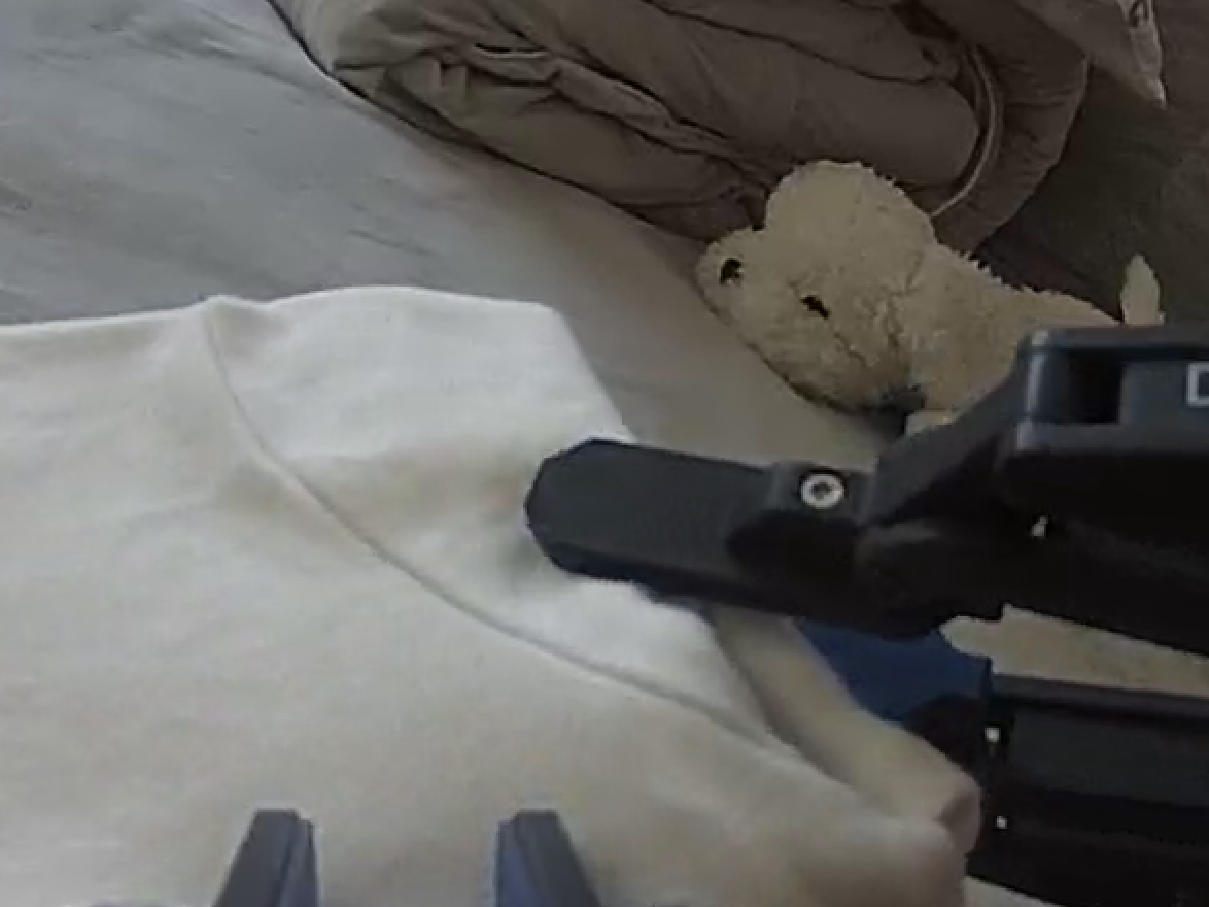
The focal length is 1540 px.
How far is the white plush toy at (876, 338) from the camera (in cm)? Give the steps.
True size: about 9.6 cm
Opposite edges: (836, 405), (938, 237)
Apparent size = sqrt((938 - 836)^2 + (405 - 237)^2) = 197 px
Distance from the camera = focal length * true size / apparent size = 1540 * 9.6 / 197 = 75.0 cm
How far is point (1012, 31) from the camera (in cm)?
90.7
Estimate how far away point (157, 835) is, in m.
0.153
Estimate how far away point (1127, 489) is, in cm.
14.2
